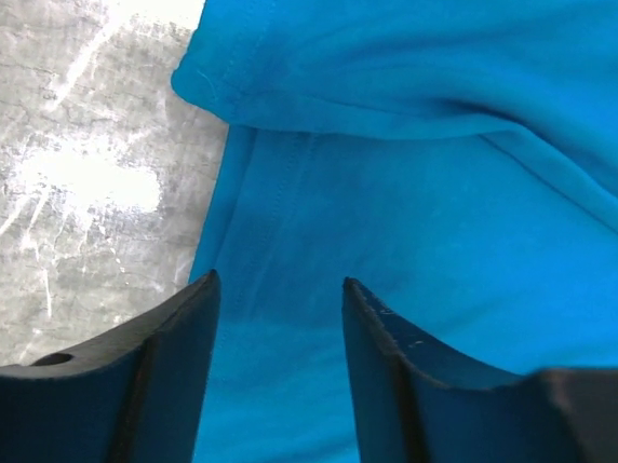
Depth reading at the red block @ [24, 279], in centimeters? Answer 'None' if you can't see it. None
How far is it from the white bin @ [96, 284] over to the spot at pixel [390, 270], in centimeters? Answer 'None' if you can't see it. None
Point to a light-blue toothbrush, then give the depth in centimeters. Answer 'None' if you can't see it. None
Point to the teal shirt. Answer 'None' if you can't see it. [439, 189]
